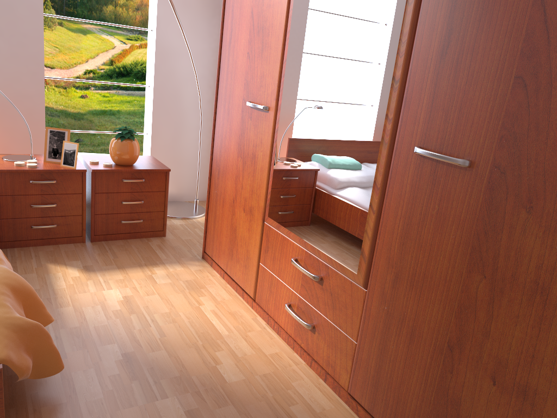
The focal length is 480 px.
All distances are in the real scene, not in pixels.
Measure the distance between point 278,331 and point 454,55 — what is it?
4.25 feet

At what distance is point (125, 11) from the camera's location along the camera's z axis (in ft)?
15.8

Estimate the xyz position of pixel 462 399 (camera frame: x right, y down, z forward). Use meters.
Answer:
(0.47, 0.49, 1.24)

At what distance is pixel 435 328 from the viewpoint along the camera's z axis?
131 centimetres

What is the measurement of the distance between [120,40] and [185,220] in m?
2.56

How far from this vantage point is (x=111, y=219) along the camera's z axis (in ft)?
9.07

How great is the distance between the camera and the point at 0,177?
2411 millimetres

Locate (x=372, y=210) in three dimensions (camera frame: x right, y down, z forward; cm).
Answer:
(29, 1, 150)

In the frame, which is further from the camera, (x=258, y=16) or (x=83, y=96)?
(x=83, y=96)

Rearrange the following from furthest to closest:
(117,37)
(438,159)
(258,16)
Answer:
(117,37)
(258,16)
(438,159)

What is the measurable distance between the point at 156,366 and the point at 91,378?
0.22 meters

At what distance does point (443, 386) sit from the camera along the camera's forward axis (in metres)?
1.29

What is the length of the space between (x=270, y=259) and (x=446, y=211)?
0.97 m

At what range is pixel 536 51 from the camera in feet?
3.40

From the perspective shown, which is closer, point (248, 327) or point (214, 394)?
point (214, 394)

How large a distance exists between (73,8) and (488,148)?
4669 millimetres

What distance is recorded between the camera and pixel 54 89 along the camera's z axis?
483 centimetres

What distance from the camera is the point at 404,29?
4.44 feet

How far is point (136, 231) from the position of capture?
2.86 meters

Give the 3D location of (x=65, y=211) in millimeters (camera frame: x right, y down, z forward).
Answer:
(-1160, 16, 2620)

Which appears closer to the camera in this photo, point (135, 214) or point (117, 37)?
point (135, 214)

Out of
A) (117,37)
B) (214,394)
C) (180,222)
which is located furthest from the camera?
(117,37)

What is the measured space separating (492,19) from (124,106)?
14.9ft
